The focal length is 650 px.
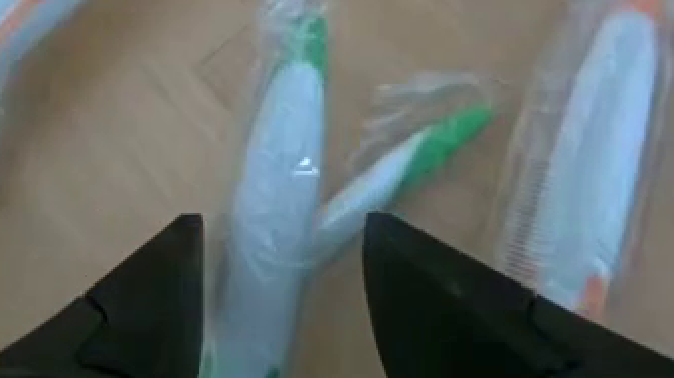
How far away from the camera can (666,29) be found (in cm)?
13.7

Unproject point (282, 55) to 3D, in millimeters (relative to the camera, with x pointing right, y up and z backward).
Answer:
(-11, 26, -124)

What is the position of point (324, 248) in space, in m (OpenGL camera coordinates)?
(-0.003, -0.011, -0.120)

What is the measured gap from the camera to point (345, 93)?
131mm

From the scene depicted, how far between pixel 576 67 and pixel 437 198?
3.8 centimetres

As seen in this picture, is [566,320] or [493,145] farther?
[493,145]

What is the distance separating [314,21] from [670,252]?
7.8cm

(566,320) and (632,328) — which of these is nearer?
(566,320)

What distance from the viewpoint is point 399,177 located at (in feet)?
0.41

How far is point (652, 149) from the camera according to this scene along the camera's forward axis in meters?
0.13

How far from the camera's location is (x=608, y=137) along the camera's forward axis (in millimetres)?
129

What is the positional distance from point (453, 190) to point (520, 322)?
0.191ft

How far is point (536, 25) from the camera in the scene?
0.443ft

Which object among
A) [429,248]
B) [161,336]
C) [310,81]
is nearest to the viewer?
[161,336]

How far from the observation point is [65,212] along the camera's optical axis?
12.4cm

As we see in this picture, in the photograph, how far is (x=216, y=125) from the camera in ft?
0.42
